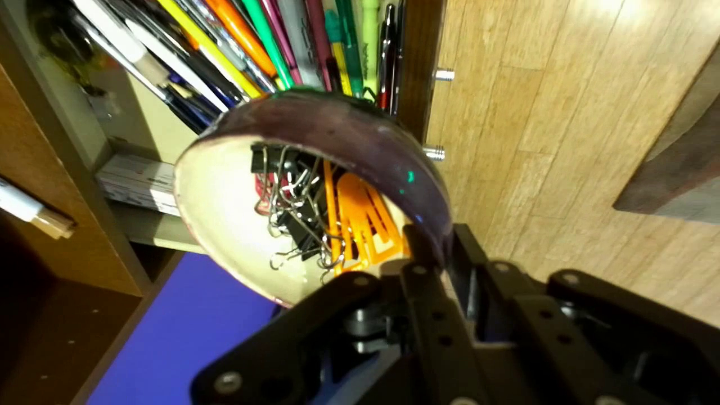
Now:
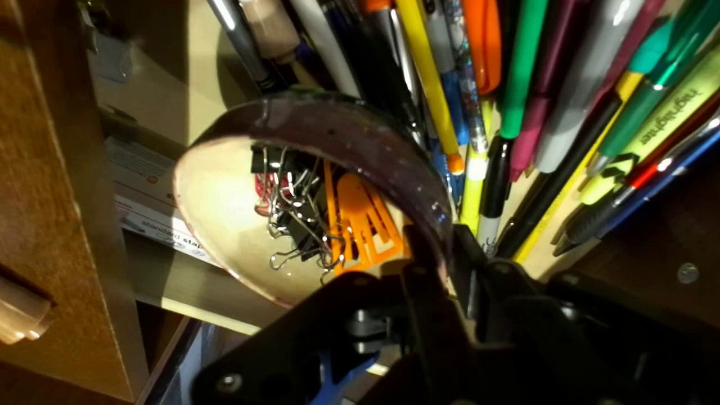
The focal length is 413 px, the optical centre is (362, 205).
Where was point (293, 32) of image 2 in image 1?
[162, 69]
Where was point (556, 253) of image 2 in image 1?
hidden
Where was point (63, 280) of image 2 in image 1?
[76, 209]
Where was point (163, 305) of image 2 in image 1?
[155, 243]
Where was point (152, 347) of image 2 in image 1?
[151, 271]
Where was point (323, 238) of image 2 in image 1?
moved
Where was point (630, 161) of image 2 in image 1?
[369, 92]
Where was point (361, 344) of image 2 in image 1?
on the gripper
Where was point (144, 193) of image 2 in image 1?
[134, 180]
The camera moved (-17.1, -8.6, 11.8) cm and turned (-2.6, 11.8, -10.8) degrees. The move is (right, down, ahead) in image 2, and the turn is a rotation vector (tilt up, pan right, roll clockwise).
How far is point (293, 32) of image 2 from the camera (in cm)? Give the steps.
Match in image 1: (162, 69)
Lens distortion: small
Corrected for the turn = (162, 69) rotated by (2.6, -11.8, 10.8) degrees = (76, -21)
Disparity in x = 76 − 293 = -217 px
Pixels from centre = 76 − 362 = -286 px
Depth = (focal length × move right − pixels from centre × move ahead) / disparity = (413 × (-17.1) − (-286) × 11.8) / (-217) = (-7062.3 − (-3374.8)) / (-217) = -3687.5 / (-217) = 17.0 cm
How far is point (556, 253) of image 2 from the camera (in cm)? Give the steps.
Match in image 1: hidden, so can't triangulate
Depth ≈ 25.6 cm
